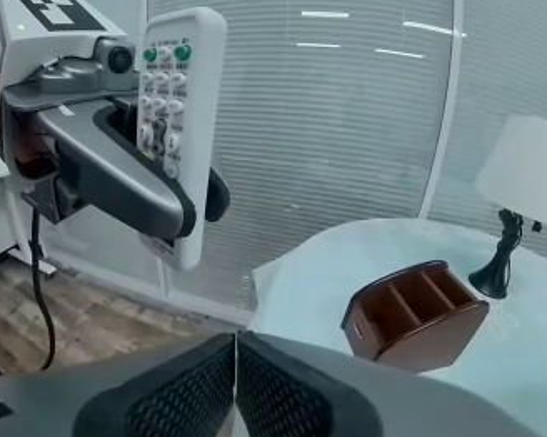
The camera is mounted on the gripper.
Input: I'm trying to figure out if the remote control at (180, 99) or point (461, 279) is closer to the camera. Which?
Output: The remote control at (180, 99).
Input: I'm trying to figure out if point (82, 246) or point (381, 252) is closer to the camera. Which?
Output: Point (381, 252).
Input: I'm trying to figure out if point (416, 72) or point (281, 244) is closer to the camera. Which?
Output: Point (416, 72).
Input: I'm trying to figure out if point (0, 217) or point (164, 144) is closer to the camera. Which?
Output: Point (164, 144).
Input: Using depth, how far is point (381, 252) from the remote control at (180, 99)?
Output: 61.1 centimeters.
